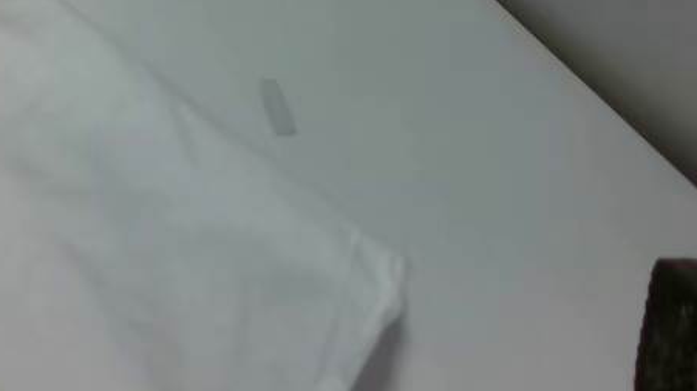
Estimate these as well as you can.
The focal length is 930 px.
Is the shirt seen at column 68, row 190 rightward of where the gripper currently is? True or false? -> False.
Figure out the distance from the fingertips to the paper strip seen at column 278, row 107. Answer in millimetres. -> 347
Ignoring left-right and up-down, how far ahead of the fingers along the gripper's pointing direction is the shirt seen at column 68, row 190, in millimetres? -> 261
